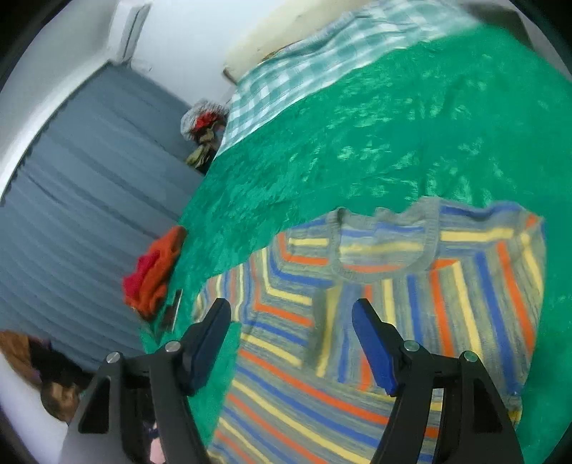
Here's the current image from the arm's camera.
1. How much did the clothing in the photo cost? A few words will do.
Can't tell from the photo
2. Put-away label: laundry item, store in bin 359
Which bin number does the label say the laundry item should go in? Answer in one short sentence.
The label says it should go in bin 359.
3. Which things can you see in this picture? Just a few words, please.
Striped garment, green cloth, checked fabric, black gripper fingers
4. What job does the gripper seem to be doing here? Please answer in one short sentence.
It seems to be handling or folding a piece of clothing.
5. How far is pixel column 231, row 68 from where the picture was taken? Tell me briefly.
About 133.0 centimeters from the camera.
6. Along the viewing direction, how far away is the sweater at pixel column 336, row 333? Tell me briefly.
Estimated at 23.2 centimeters.
